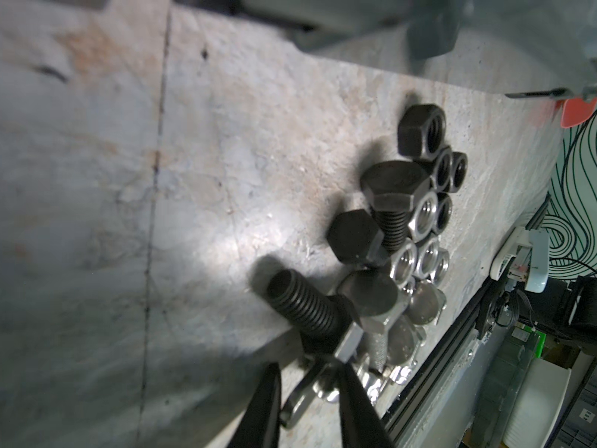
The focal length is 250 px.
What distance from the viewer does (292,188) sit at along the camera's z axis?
0.080 metres

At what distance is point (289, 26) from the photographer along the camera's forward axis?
6.6cm

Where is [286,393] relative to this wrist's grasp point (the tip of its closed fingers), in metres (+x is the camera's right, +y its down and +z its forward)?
(-0.008, 0.014, 0.012)

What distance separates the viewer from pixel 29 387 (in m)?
0.051

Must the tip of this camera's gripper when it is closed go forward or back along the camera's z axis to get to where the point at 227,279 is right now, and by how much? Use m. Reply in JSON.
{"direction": "back", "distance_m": 0.019}

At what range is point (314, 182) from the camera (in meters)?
0.086

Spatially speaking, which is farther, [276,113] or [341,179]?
[341,179]

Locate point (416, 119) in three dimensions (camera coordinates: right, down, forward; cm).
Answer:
(5.0, -4.1, 10.4)

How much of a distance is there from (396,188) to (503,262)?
0.320 meters

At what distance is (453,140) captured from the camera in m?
0.149

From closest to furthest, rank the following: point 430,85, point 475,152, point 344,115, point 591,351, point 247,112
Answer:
1. point 247,112
2. point 344,115
3. point 430,85
4. point 475,152
5. point 591,351

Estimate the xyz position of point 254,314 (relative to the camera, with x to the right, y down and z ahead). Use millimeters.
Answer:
(-14, 28, 83)

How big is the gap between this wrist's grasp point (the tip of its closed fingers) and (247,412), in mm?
30

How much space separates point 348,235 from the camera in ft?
0.294

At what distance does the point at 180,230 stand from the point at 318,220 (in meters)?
0.047

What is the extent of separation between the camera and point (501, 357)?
569 mm

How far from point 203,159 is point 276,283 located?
0.131ft

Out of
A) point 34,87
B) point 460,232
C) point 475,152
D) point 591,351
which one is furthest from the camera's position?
point 591,351

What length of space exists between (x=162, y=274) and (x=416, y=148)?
10.4cm

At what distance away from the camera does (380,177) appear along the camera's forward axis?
0.314ft

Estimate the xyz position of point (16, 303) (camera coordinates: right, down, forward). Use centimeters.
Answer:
(-5.1, 1.3, 4.7)

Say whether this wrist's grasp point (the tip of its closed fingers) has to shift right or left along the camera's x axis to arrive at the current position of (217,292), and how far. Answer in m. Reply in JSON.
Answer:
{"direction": "left", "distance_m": 0.026}

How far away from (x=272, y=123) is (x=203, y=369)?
70 millimetres

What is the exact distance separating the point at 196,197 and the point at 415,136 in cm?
9.0

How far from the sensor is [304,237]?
9.0 cm

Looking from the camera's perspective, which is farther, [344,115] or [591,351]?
[591,351]

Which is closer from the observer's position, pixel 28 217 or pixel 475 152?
pixel 28 217
